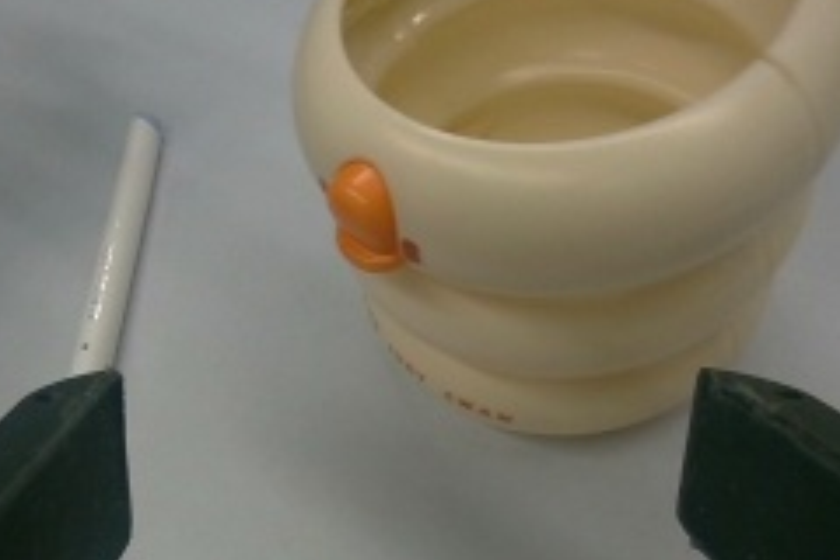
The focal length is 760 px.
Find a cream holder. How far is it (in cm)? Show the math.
Pixel: (575, 176)
Edge pixels: (327, 192), (810, 192)
Size in the image = 810 - 327 = 483 px
True size ≈ 7.9 cm
Distance = focal length × true size / size in the image = 760 × 7.9 / 483 = 12.4 cm
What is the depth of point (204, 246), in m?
0.256
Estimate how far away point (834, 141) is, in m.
0.119
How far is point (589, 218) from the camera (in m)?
0.116
